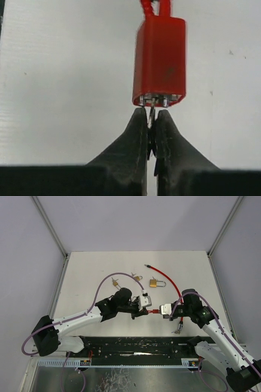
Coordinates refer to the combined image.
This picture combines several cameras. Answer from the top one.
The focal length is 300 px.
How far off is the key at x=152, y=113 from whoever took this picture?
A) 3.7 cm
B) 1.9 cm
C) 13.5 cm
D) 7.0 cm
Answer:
C
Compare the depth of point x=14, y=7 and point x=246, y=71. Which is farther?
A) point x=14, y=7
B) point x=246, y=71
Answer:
B
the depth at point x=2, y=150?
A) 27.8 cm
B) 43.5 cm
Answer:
A
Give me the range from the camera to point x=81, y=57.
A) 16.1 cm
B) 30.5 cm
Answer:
B
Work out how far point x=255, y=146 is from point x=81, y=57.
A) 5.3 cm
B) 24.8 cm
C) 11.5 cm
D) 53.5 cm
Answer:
B
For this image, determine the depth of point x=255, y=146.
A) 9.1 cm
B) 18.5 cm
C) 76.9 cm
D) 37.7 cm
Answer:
D
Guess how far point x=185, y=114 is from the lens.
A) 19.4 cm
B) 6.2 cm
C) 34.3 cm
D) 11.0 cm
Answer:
C
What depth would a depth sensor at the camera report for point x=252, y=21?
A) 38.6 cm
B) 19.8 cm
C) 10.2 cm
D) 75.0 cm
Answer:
A
